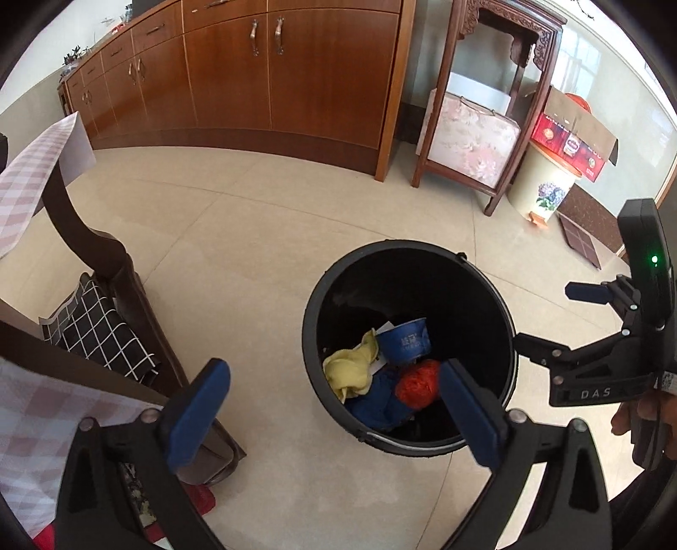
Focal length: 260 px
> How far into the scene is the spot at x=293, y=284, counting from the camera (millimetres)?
557
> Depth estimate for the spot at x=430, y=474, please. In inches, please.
13.8
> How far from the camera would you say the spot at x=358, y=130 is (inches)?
27.0
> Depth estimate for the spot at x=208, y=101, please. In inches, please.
28.2
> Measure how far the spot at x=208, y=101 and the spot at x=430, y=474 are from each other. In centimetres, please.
128.9
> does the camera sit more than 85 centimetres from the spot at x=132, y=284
nope
